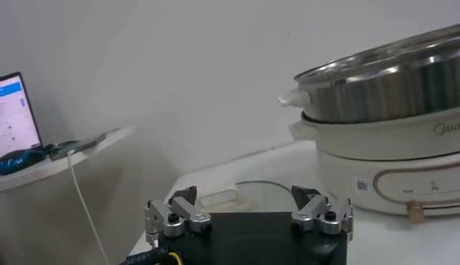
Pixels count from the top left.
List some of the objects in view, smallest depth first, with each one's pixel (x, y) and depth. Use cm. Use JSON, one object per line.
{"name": "stainless steel steamer pot", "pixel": [420, 74], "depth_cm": 25.5}
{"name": "white electric cooker", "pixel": [383, 122], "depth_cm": 28.5}
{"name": "laptop", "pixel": [19, 131], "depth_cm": 71.7}

